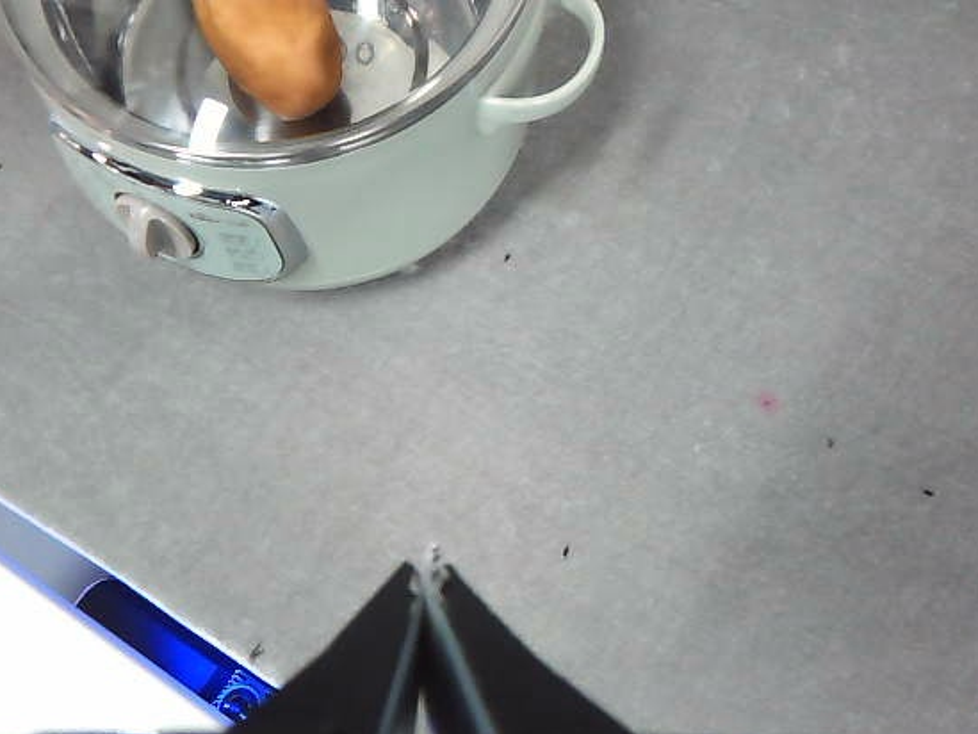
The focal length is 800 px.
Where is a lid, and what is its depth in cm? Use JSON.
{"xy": [130, 66], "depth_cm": 42.8}
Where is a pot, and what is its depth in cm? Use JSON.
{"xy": [337, 196], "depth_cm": 34.4}
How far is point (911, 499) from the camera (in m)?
0.413
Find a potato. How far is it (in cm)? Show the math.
Location: (278, 45)
Endpoints: (220, 59), (341, 59)
Size in pixels = 341 - 220 = 121 px
Real size: about 5.7 cm
Distance from the camera = focal length * real size / size in pixels = 800 * 5.7 / 121 = 37.7 cm
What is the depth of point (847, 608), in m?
0.399
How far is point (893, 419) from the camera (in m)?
0.423
